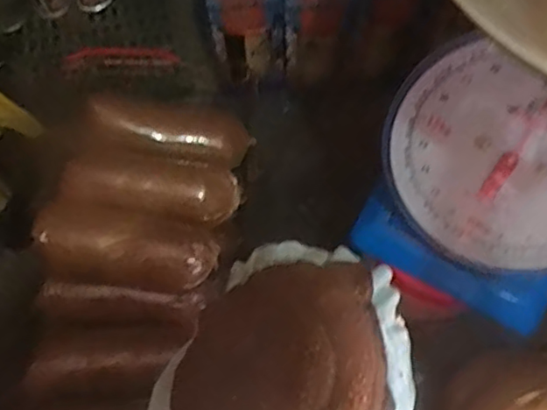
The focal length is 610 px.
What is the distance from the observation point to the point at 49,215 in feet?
1.927

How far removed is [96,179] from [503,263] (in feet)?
1.272

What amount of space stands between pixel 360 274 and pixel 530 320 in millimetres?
292

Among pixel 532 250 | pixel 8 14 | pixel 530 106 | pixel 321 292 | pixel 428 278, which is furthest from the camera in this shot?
pixel 8 14

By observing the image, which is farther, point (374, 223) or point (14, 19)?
point (14, 19)

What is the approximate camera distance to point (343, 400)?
1.023 ft

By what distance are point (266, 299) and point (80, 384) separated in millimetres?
316

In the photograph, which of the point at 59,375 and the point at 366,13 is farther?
the point at 366,13

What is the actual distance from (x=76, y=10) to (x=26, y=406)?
65.6cm

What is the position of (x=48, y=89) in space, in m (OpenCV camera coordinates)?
(-0.340, -0.174, 0.930)

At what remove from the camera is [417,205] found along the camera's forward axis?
21.44 inches

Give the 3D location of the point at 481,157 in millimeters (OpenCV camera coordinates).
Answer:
(174, -40, 502)

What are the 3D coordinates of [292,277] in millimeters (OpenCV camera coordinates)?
(11, 41, 347)

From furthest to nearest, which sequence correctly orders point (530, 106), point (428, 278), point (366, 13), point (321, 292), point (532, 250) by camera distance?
point (366, 13) → point (428, 278) → point (532, 250) → point (530, 106) → point (321, 292)

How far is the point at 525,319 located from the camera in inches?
22.02

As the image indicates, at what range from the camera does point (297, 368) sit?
32.0 cm

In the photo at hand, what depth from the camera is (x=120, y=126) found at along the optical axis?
0.624 metres

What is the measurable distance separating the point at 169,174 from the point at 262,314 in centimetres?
29.7

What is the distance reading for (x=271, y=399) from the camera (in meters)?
0.320

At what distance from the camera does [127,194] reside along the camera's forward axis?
1.945ft

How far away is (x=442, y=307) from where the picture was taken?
0.607m

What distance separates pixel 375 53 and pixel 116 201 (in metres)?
0.418

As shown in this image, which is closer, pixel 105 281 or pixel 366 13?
pixel 105 281
